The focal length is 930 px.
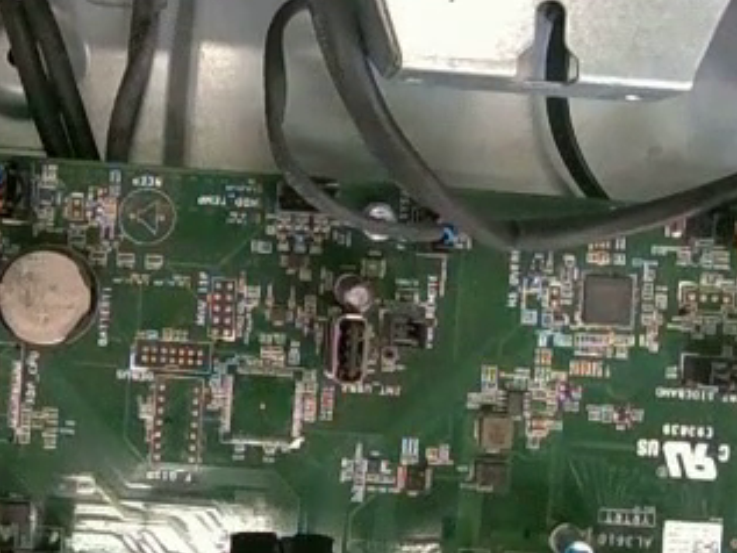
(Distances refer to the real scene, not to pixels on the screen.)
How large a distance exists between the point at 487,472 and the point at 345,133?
3.23 inches

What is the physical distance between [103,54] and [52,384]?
78 mm

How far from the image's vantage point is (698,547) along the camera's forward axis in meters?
0.218

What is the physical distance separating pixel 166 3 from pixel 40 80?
0.114ft

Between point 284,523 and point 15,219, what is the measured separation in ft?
0.290

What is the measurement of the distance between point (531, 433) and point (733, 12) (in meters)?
0.111

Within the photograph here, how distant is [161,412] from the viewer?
0.199 m

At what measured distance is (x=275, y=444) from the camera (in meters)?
0.203

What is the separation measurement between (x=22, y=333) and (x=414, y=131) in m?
0.100

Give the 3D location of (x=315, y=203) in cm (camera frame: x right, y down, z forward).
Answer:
(-1.1, -1.5, 19.3)

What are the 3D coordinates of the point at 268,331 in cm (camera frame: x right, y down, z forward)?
(-2.2, 1.2, 20.2)

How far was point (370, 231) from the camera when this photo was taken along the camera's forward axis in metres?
0.202

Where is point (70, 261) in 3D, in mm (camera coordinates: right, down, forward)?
(-63, -3, 189)

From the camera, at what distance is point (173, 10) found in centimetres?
21.0

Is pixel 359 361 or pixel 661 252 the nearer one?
pixel 359 361

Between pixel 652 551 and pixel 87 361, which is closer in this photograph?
pixel 87 361

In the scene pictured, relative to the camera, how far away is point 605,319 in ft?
0.698

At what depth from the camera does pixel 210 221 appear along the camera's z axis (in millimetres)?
199

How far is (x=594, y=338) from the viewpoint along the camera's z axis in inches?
8.38

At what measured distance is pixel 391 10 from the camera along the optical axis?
121mm
